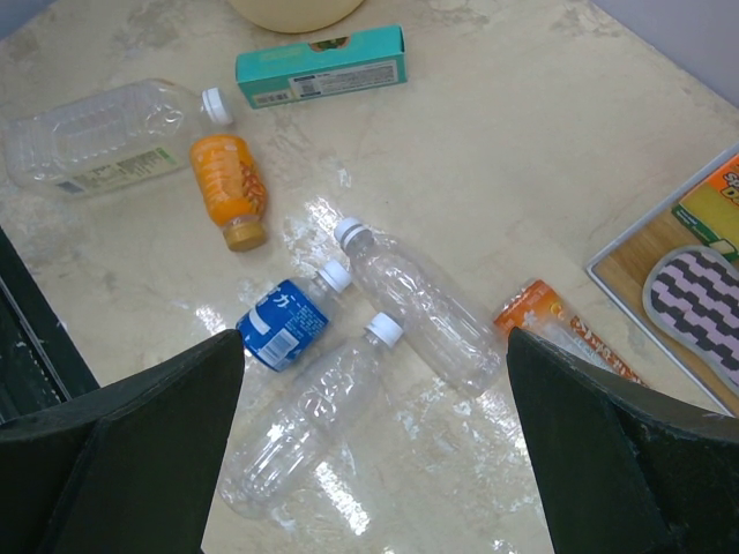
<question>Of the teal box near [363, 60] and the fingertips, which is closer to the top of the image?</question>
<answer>The teal box near [363, 60]</answer>
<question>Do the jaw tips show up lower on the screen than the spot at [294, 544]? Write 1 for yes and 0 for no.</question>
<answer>0</answer>
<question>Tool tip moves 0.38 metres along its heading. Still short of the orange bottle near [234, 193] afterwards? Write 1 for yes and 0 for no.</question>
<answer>0</answer>
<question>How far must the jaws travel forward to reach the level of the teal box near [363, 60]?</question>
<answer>0.412 metres</answer>
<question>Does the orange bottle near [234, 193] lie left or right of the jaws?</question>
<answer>Left</answer>
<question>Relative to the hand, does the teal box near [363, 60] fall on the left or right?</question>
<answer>Left</answer>
